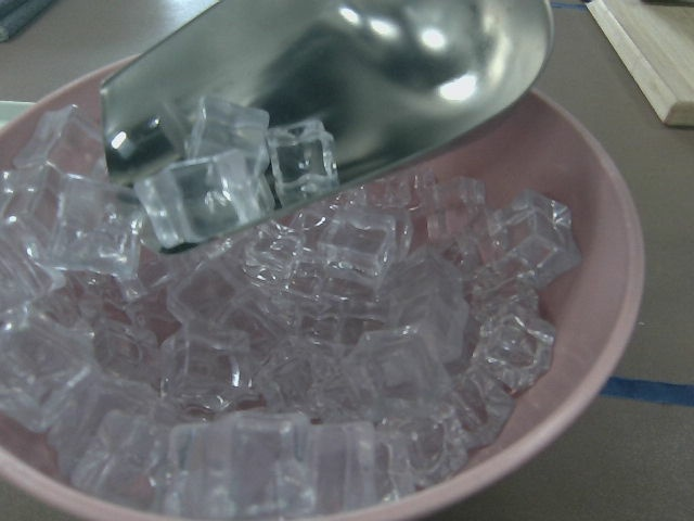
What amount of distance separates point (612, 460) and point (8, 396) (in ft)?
0.658

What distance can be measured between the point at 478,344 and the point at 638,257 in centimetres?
5.3

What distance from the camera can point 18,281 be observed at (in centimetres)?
14.5

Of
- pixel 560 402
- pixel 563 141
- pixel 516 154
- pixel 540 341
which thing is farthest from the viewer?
pixel 516 154

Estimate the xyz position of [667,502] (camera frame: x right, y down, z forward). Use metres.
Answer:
(0.116, 0.087, 0.182)

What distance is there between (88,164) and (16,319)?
0.227ft

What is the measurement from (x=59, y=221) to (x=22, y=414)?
0.206 feet

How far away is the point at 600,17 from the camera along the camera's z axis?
1.435 feet

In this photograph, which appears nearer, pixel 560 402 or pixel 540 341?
pixel 560 402

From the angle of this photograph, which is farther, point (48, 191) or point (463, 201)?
point (463, 201)

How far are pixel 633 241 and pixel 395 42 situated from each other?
105 millimetres

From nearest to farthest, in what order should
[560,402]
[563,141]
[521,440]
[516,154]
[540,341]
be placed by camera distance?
[521,440] < [560,402] < [540,341] < [563,141] < [516,154]

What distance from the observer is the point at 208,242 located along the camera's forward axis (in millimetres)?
161

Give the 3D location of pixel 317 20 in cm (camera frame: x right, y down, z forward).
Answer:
(-1.1, -8.8, 18.2)

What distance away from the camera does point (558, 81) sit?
1.247 ft

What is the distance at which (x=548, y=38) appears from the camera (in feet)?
0.531

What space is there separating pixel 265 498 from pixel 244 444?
12 mm

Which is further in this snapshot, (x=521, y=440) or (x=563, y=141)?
(x=563, y=141)

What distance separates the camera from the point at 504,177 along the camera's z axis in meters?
0.206

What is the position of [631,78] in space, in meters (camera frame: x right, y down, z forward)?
(0.217, -0.141, 0.384)

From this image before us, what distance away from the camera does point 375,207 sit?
21.1 centimetres

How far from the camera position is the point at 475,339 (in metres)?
0.169

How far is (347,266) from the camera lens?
192mm
